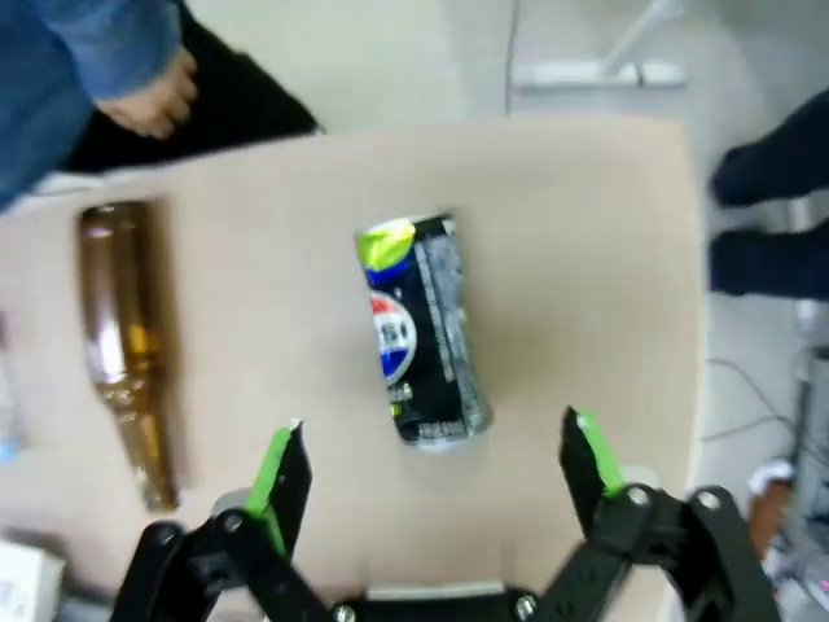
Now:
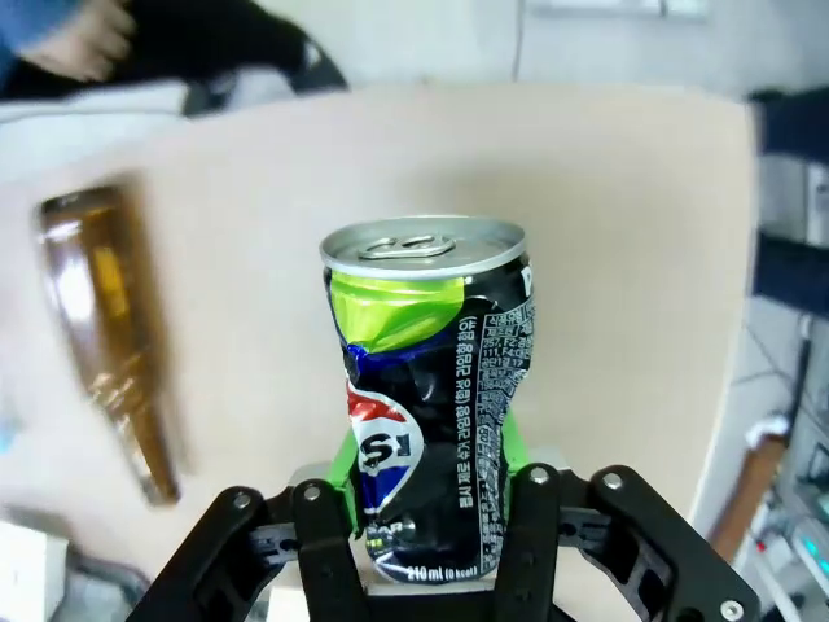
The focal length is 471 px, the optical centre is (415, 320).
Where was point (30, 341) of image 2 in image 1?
[45, 353]
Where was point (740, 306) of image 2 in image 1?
[706, 299]
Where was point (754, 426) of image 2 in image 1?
[757, 472]
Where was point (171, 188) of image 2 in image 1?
[192, 208]
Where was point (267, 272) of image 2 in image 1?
[274, 282]
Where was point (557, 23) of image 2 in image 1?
[541, 93]
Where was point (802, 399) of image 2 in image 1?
[803, 440]
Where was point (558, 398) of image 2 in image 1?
[542, 394]
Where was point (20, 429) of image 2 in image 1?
[24, 447]
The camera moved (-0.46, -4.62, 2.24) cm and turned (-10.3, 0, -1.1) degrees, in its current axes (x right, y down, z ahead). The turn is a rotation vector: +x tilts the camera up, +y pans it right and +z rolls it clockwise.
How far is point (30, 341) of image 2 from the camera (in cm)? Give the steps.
Match in image 1: (45, 353)
Lens distortion: too large to triangulate
Depth by eye ~ 26.2 cm
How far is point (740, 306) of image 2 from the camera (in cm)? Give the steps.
Match in image 1: (706, 299)
Lens distortion: too large to triangulate
Depth by eye ~ 22.3 cm
